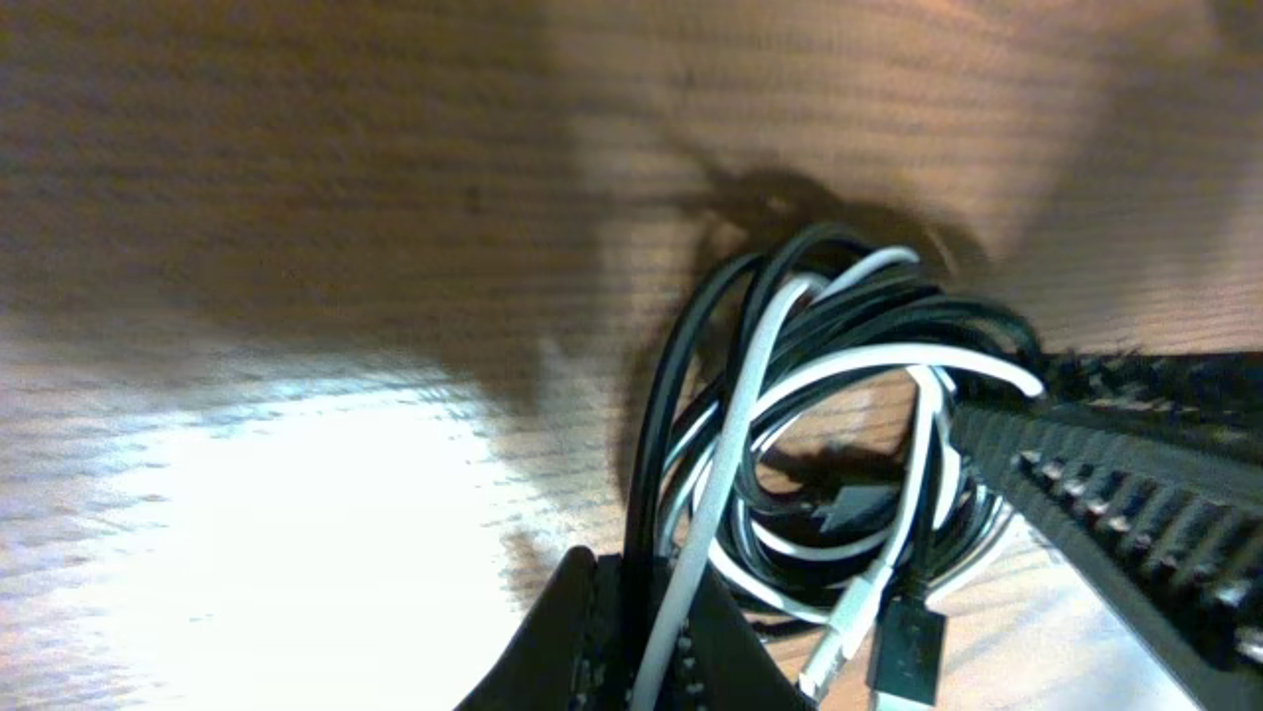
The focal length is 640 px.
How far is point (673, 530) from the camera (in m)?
0.12
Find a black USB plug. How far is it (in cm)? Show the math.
Pixel: (904, 664)
Endpoints: (873, 651), (941, 661)
Span in the image = √((941 - 873)² + (661 - 651)²) = 69 px
Real span ≈ 1.7 cm
Distance = focal length · real span / span in the image = 640 · 1.7 / 69 = 15.8 cm
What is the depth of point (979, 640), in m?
0.23
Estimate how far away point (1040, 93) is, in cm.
13.5
